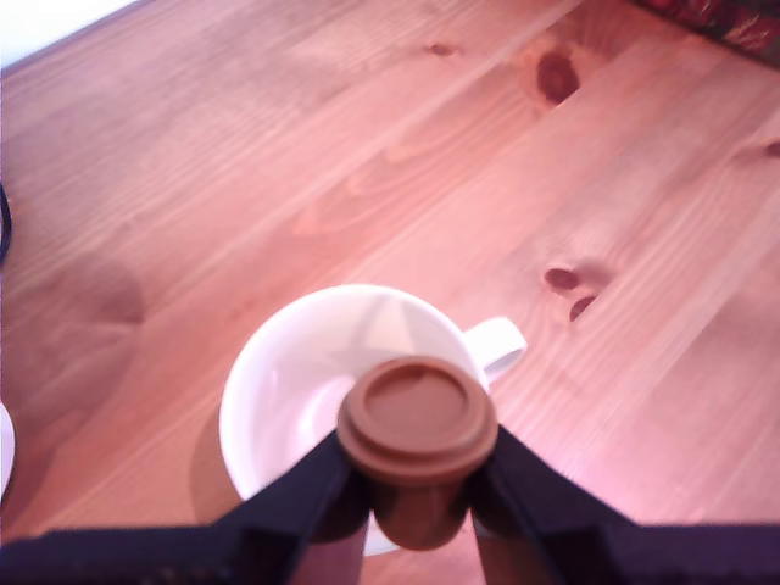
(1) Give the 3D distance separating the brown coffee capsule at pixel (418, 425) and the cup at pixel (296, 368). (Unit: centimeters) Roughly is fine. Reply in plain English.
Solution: About 11 cm, straight-line.
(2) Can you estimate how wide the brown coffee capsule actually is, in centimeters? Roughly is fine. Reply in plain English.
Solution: It's about 3 cm across.
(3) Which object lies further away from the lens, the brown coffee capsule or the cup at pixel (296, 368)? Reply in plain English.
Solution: The cup lies farther out.
